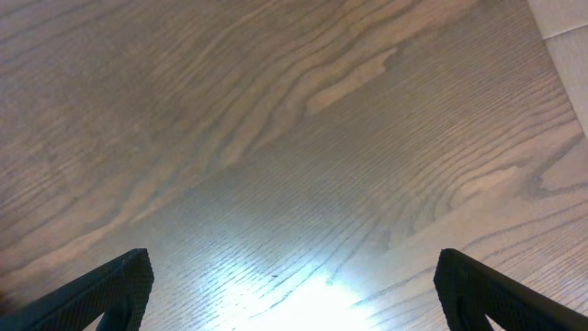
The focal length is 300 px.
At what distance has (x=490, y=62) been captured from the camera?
33.5cm

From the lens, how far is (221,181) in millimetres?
324

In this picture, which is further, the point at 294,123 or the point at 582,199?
the point at 582,199

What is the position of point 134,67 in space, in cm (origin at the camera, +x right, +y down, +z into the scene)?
(-16.1, -9.9, 30.4)

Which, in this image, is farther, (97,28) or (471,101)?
(471,101)

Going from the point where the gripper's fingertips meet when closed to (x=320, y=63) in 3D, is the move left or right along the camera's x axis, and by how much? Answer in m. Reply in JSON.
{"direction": "right", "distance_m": 0.031}

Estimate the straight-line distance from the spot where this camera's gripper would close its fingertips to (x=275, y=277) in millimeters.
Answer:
264

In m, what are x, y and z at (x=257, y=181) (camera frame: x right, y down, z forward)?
(-0.037, 0.019, 0.327)

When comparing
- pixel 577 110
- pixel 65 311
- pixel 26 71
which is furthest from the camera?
pixel 577 110

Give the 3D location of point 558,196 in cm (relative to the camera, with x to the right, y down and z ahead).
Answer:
(32.5, 3.9, 35.9)

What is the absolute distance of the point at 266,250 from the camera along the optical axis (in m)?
0.336

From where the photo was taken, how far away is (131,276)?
0.085m

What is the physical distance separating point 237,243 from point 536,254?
36.6cm

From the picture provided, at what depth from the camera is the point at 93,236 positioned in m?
0.319

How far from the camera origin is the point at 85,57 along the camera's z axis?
0.299 metres

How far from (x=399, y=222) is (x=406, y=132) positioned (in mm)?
104

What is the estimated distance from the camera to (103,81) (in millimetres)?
303

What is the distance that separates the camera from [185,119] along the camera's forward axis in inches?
12.35

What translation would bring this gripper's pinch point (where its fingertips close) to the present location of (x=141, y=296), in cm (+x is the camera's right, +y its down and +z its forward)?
(-4.5, 0.5, -0.5)

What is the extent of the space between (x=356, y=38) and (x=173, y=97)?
0.205 metres

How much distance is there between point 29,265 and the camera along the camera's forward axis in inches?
12.46

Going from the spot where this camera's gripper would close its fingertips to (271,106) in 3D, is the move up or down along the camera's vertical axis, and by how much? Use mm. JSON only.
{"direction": "up", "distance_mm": 97}

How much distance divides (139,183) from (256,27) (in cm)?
20.7

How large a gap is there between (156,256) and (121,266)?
0.909 ft

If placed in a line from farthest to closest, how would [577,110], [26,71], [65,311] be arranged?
1. [577,110]
2. [26,71]
3. [65,311]

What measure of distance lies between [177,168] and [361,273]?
0.240 meters

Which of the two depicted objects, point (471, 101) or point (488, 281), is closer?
point (488, 281)
